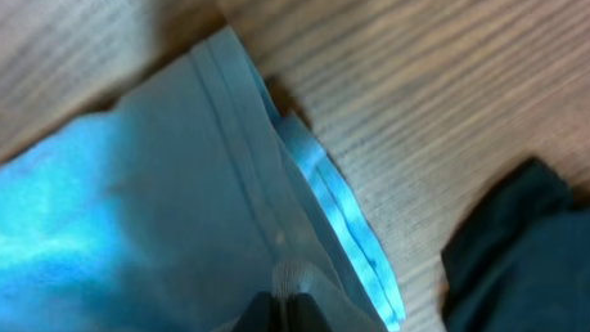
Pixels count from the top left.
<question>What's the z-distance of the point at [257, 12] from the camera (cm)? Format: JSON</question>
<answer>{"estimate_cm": 14.5}</answer>
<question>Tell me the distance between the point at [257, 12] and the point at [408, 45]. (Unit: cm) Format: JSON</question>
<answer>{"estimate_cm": 5.9}</answer>
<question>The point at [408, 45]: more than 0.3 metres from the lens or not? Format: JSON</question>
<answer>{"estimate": false}</answer>
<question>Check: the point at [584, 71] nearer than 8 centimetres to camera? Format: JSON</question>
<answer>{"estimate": false}</answer>
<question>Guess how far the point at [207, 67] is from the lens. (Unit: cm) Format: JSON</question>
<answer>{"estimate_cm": 14.6}</answer>
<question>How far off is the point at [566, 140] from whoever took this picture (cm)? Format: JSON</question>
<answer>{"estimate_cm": 19.7}</answer>
